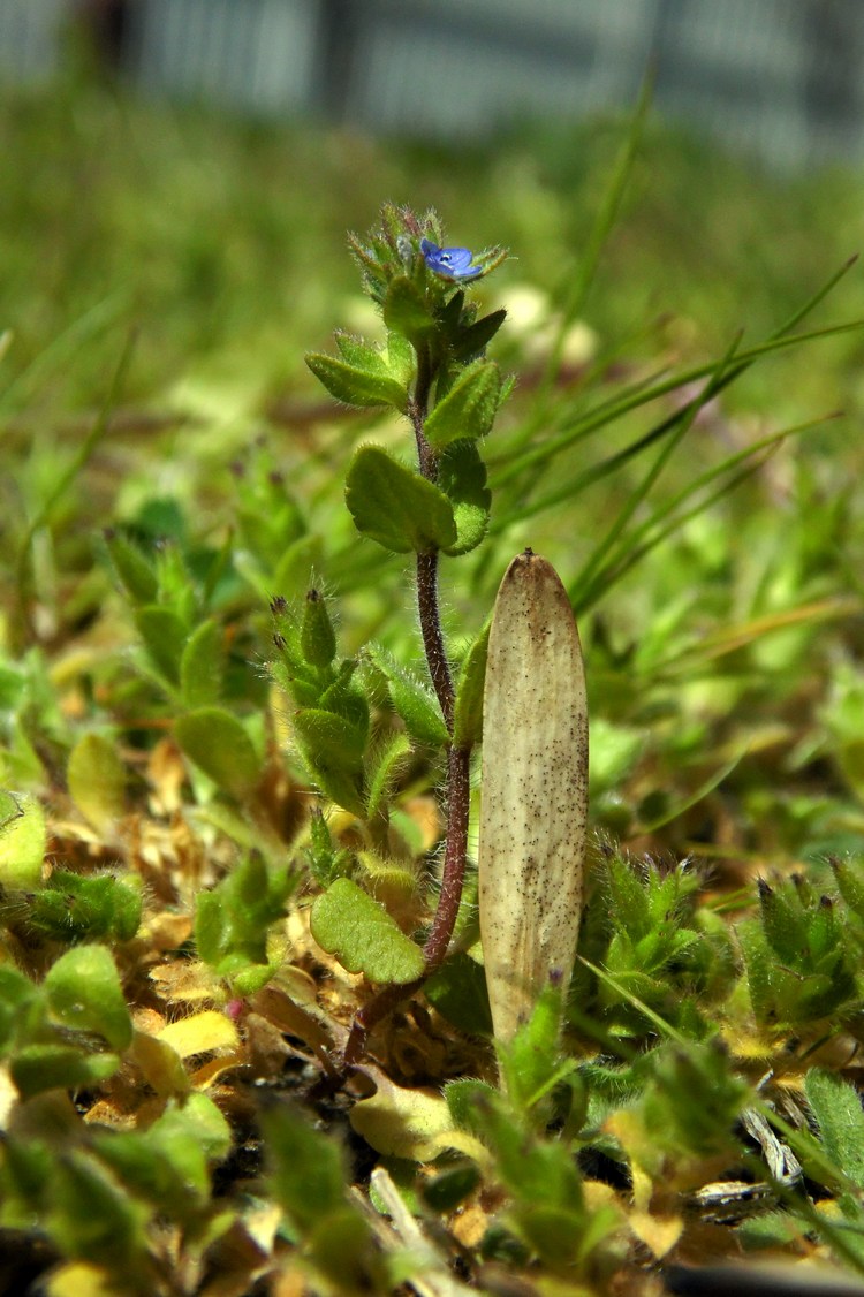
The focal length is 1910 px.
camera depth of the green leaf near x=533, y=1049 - 4.6 inches.
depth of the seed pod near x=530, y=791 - 4.8 inches.
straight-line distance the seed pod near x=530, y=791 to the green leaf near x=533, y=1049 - 0.6 inches.
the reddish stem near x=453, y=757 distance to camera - 4.9 inches.
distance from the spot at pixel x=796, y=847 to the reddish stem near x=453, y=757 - 1.8 inches.
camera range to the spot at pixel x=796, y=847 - 6.3 inches.
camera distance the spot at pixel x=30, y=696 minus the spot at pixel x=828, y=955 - 1.1 inches.
